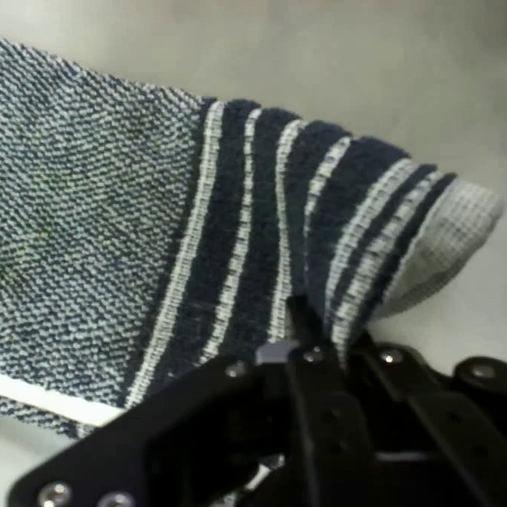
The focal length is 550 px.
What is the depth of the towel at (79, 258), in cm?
22.0
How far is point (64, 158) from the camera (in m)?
0.22
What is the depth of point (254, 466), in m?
0.12
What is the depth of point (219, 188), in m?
0.21
